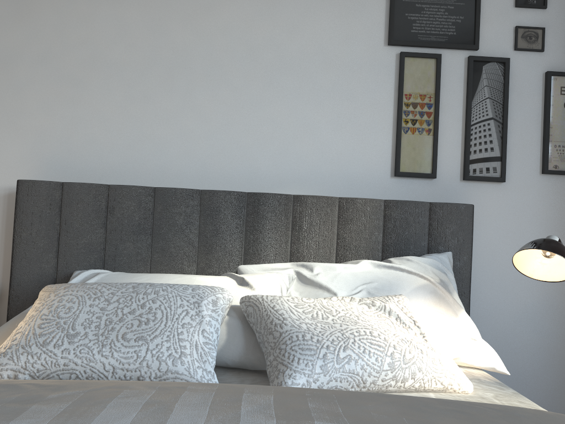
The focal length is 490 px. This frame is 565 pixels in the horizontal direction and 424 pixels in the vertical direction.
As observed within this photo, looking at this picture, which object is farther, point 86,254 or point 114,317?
point 86,254

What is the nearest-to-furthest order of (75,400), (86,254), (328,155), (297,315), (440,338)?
(75,400), (297,315), (440,338), (86,254), (328,155)

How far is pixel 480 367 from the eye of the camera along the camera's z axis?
1453 millimetres

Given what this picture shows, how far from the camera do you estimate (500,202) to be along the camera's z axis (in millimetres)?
1966

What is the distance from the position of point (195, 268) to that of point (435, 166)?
1.02 meters

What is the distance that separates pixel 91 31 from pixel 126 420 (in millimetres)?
1740

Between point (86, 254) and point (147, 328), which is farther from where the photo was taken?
point (86, 254)

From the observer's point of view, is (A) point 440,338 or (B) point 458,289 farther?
(B) point 458,289

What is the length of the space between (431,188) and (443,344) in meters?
0.73

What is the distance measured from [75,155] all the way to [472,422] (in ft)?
5.62

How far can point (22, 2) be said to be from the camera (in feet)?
6.45

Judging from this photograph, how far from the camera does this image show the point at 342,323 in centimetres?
120

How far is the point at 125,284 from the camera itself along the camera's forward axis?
1.25 m

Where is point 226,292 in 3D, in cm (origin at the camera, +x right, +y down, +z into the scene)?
(-15, 19, 132)

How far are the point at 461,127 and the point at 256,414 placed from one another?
5.26ft

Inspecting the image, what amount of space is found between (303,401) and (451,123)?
4.92 ft

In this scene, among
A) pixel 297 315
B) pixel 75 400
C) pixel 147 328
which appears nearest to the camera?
pixel 75 400

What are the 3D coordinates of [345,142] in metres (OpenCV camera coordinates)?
(0.25, -0.32, 1.97)

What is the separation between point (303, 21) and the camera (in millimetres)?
1983

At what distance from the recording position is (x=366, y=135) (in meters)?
1.97

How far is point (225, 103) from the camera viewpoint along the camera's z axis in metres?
1.96

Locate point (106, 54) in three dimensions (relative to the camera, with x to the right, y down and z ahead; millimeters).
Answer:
(-708, -669, 1965)

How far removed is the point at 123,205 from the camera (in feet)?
5.83
